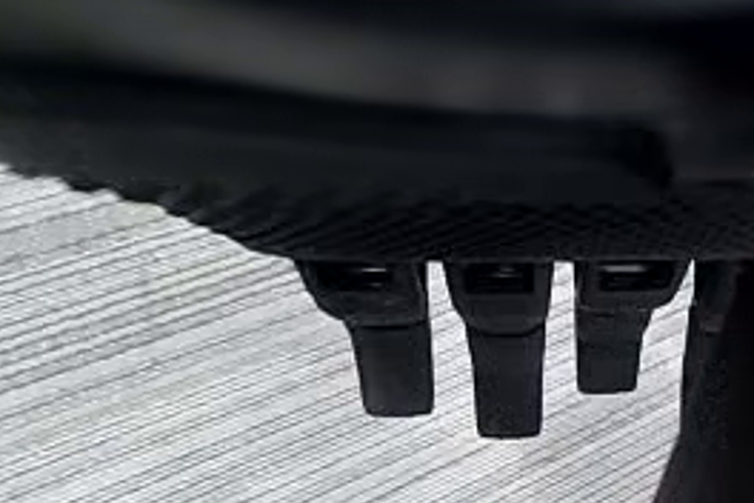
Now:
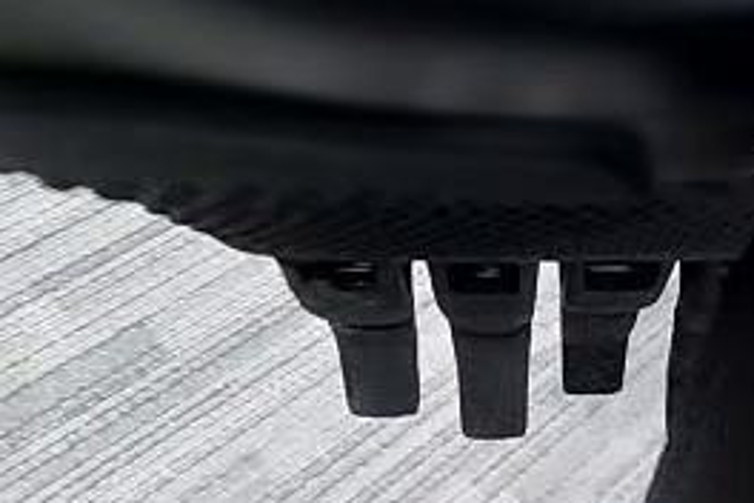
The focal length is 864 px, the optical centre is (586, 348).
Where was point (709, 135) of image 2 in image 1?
on the gripper
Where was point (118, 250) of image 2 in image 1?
hidden
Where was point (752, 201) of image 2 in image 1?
on the gripper
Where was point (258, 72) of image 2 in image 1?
on the gripper
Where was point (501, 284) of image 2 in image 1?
on the gripper
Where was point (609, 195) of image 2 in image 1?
on the gripper
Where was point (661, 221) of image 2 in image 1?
on the gripper
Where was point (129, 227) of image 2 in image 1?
out of view
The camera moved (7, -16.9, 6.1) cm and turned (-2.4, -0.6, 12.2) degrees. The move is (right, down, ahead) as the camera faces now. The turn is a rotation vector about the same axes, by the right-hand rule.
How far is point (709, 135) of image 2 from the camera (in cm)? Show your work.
Same point in image 1: it moves with the camera, so can't triangulate
Estimated depth ≈ 6.2 cm
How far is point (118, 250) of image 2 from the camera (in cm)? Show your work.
Same point in image 1: hidden, so can't triangulate
Estimated depth ≈ 60.2 cm
